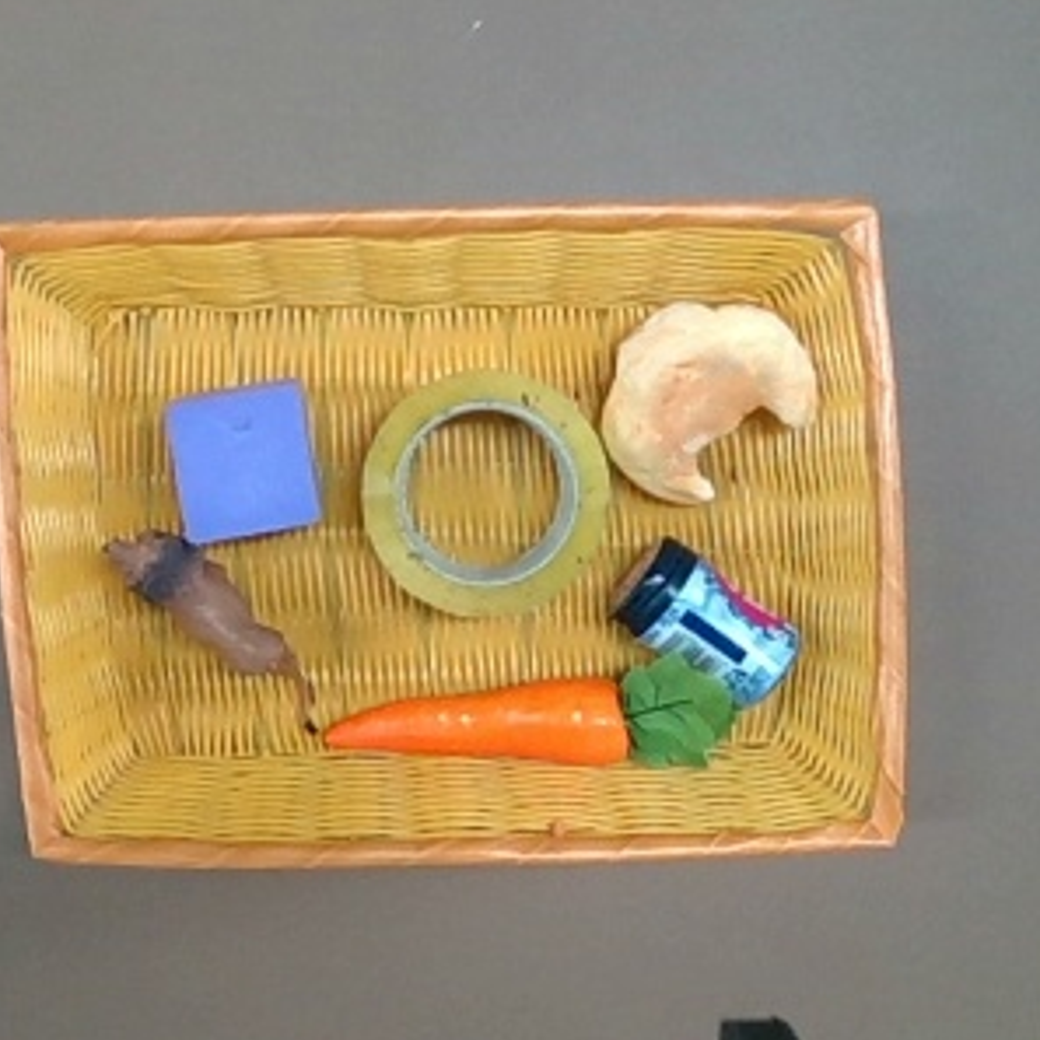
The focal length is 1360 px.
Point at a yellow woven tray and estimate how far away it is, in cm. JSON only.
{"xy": [169, 758], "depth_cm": 65.9}
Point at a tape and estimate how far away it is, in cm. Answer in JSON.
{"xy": [470, 590], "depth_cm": 64.0}
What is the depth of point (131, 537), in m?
0.598
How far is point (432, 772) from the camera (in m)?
0.644
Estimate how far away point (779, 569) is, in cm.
64.7
